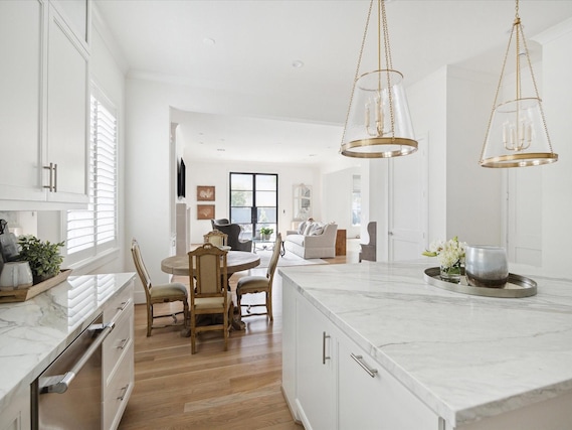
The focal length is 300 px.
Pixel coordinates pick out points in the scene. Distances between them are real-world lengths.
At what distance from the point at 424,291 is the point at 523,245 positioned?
3162 millimetres

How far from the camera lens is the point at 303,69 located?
12.5ft

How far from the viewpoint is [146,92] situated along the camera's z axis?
391 centimetres

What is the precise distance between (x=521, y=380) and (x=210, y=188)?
10421 mm

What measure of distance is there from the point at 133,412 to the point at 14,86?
187cm

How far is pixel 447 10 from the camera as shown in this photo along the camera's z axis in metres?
2.64

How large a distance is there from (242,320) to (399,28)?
11.4 feet

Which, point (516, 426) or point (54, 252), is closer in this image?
point (516, 426)

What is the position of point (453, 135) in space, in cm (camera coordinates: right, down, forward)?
(209, -99, 368)

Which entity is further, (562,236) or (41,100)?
(562,236)

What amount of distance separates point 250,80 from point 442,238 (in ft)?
10.7

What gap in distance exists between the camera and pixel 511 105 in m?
1.84

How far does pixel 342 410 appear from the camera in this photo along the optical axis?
1.16m

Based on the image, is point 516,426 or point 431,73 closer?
point 516,426

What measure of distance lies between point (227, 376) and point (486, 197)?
3.75 metres

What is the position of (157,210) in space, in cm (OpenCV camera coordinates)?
(-169, -5, 393)

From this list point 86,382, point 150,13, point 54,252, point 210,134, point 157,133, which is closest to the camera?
point 86,382

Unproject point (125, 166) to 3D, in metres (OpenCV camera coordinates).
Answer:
(-2.05, -0.62, 3.82)

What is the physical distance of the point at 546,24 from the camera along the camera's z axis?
2820 mm

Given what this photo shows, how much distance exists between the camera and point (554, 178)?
2920mm

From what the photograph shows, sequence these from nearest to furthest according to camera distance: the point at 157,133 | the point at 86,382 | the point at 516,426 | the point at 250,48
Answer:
1. the point at 516,426
2. the point at 86,382
3. the point at 250,48
4. the point at 157,133

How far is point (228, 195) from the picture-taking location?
10.7 m

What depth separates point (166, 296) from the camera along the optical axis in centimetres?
298
